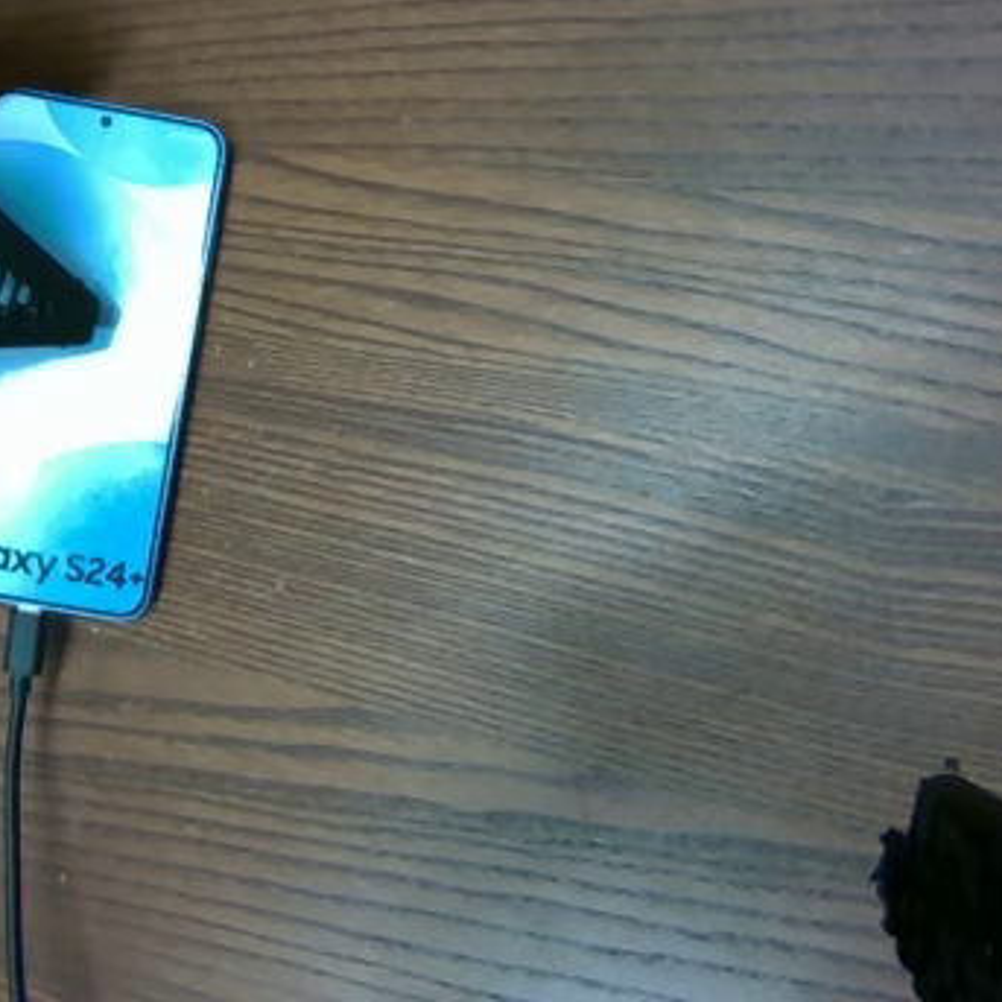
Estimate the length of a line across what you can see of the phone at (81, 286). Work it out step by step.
True size ≈ 15.7 cm
Edge pixels: (27, 603), (112, 105)
Size in pixels = √((112 - 27)² + (603 - 105)²) = 505 px
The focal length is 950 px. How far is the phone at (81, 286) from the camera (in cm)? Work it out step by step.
Distance = focal length · true size / size in pixels = 950 · 15.7 / 505 = 29.5 cm
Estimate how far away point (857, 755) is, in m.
0.247
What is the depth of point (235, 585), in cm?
29.7
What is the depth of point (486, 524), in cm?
27.5
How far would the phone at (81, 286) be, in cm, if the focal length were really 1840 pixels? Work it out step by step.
Distance = focal length · true size / size in pixels = 1840 · 15.7 / 505 = 57.2 cm
